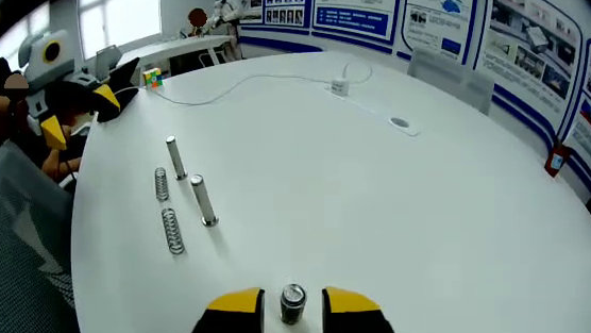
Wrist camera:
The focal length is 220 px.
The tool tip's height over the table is 5.1 cm.
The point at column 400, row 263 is 0.0 cm above the table.
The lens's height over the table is 18.1 cm.
